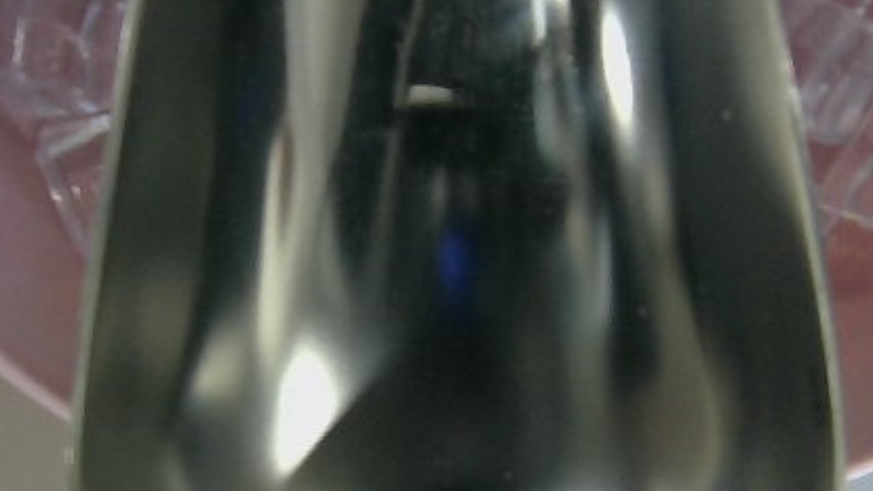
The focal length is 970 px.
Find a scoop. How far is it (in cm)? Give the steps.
Location: (458, 426)
Edge pixels: (83, 366), (831, 366)
Size in pixels = 831 - 83 = 748 px
True size ≈ 10.0 cm
Depth = focal length * true size / size in pixels = 970 * 10.0 / 748 = 13.0 cm
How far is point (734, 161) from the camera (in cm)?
13.3
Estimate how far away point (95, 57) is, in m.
0.15
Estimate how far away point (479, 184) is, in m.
0.14
